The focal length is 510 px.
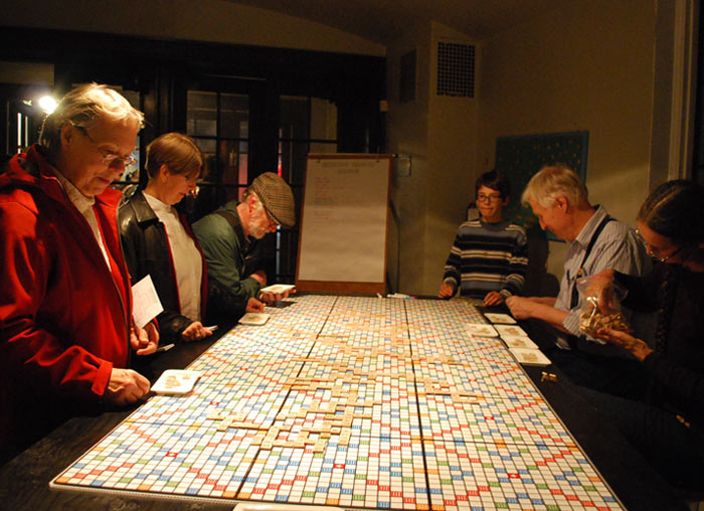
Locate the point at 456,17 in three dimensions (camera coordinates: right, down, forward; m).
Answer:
(0.84, -1.92, 4.14)

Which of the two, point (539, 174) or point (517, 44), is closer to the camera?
point (539, 174)

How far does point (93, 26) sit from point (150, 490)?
451 cm

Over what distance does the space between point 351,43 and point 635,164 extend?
2907 mm

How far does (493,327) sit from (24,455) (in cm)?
180

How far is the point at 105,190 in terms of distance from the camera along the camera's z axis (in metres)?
1.69

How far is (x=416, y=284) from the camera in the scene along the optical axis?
4648 millimetres

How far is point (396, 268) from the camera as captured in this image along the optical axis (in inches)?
196

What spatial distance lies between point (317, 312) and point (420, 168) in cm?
232

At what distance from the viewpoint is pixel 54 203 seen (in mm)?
1381

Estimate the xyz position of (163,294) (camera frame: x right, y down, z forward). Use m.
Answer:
(-0.81, 0.17, 2.21)

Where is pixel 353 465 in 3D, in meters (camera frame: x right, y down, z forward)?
(0.00, 0.47, 1.15)

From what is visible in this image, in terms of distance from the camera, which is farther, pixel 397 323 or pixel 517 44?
pixel 517 44

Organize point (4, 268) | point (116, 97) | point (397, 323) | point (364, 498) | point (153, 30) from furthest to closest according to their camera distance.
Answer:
point (153, 30) → point (397, 323) → point (116, 97) → point (4, 268) → point (364, 498)

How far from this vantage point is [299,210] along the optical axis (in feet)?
16.9

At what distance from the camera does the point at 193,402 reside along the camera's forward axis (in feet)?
4.74

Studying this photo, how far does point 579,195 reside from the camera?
8.34 feet

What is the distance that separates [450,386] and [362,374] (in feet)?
0.95

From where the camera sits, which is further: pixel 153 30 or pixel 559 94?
pixel 153 30

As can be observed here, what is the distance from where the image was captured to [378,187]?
14.1ft

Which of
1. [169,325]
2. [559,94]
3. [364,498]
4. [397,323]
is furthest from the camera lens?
[559,94]

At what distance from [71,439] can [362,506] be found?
73 centimetres

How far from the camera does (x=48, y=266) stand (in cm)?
134
